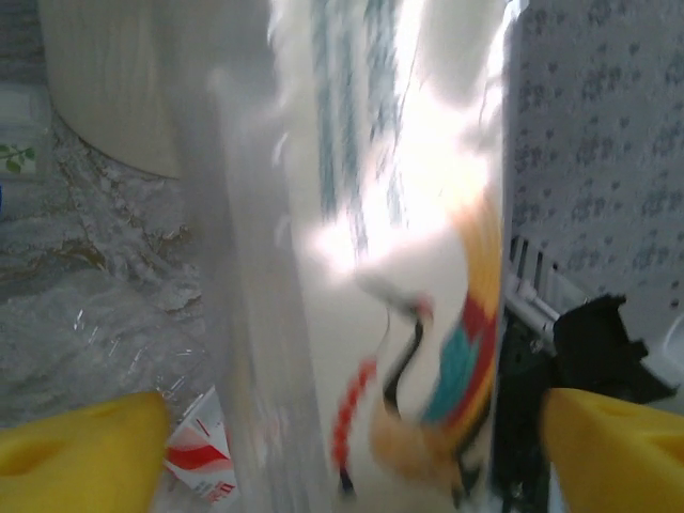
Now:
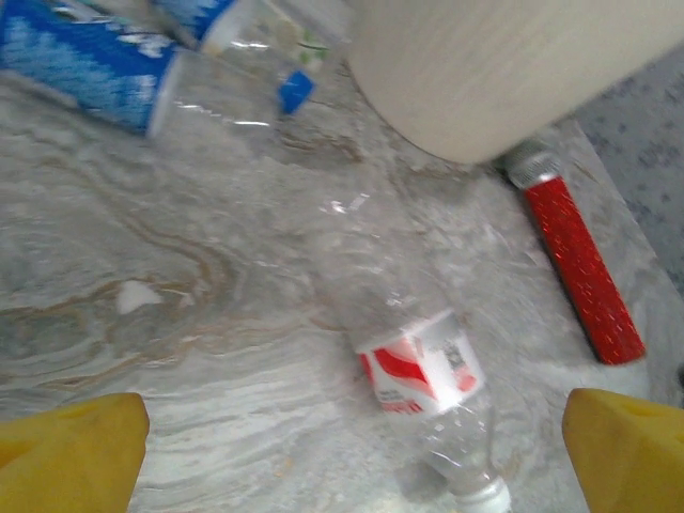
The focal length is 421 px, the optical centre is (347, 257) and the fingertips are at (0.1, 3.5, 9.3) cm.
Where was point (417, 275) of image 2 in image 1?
[178, 353]
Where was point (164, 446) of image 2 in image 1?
out of view
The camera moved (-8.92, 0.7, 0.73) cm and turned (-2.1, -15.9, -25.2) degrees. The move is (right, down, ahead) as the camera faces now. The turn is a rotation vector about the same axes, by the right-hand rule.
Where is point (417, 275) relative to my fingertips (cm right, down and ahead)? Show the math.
Match in image 1: (178, 353)
Lens distortion: small
Corrected for the turn = (178, 353) rotated by (2.1, 15.9, 25.2) degrees = (281, 280)
Disparity in x = 281 − 417 = -136 px
Pixels from centre = 281 − 347 = -66 px
Depth = (focal length × move right − pixels from centre × move ahead) ÷ disparity = (421 × (-8.92) − (-66) × 0.73) ÷ (-136) = (-3755.32 − (-48.18)) ÷ (-136) = -3707.14 ÷ (-136) = 27.3 cm
Right of the camera = (x − centre x) × depth ÷ focal length = (417 − 347) × 27.3 ÷ 421 = 4.5 cm
Down from the camera = (y − centre y) × depth ÷ focal length = (275 − 257) × 27.3 ÷ 421 = 1.2 cm
From the fingertips = (right, down, depth) − fingertips = (4.5, 1.2, 27.3) − (0.1, 3.5, 9.3) = (4.4, -2.3, 18.0) cm
Between the fingers? no
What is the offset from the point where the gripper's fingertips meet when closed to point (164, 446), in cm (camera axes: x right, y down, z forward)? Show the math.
Match in image 1: out of view, so can't triangulate
Depth ≈ 21.3 cm
Right of the camera ≈ -9.4 cm
Down from the camera ≈ 9.7 cm
From the fingertips = (right, down, depth) − fingertips = (-9.4, 9.7, 21.3) − (0.1, 3.5, 9.3) = (-9.5, 6.2, 12.0) cm
Between the fingers? no
